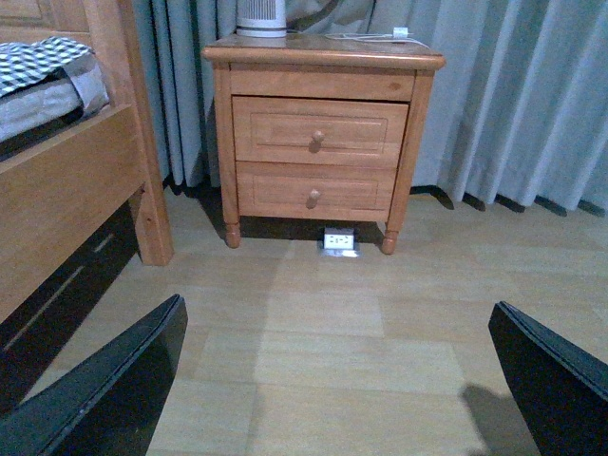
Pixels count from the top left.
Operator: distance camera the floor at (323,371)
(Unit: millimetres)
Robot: around 681 mm
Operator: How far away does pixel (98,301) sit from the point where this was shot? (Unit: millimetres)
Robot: around 812 mm
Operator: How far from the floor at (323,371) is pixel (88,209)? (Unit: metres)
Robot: around 0.494 m
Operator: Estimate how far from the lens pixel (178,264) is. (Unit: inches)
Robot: around 37.1 in
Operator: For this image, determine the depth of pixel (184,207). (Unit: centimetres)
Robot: around 121.2 cm
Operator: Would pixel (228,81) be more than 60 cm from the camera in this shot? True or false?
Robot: true
